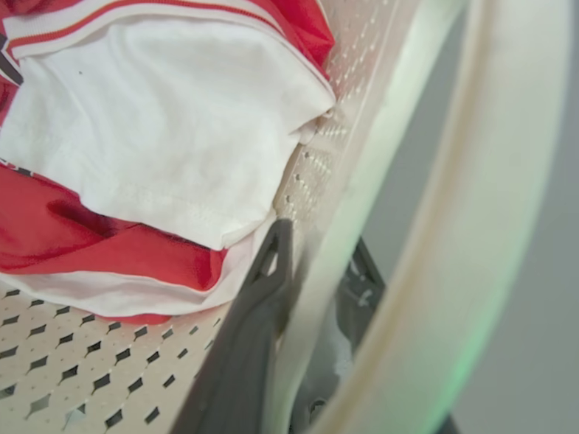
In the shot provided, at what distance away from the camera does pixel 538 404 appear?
0.262m

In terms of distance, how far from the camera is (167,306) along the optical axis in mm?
191

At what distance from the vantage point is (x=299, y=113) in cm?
17.7

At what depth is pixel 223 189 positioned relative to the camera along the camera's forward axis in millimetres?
183

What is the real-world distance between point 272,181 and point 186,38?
77mm

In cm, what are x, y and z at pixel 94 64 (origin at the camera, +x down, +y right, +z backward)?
(-7.3, -9.3, -17.4)

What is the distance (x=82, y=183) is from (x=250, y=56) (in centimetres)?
10.0

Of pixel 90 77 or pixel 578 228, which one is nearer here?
pixel 90 77

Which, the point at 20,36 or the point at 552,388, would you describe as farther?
the point at 552,388

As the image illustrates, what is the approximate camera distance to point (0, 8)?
0.556ft

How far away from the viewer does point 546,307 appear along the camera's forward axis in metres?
0.258

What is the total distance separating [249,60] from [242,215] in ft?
0.244

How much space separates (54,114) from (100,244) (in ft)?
0.219

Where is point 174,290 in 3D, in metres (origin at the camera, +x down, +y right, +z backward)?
(0.038, -0.059, -0.189)

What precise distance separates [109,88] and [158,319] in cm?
12.0

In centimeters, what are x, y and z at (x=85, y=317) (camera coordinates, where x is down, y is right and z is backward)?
(5.3, -10.7, -19.4)

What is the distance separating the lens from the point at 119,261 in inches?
7.26

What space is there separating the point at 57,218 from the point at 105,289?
0.043 metres

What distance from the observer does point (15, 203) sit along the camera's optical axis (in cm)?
18.4

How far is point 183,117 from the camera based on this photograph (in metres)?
0.174
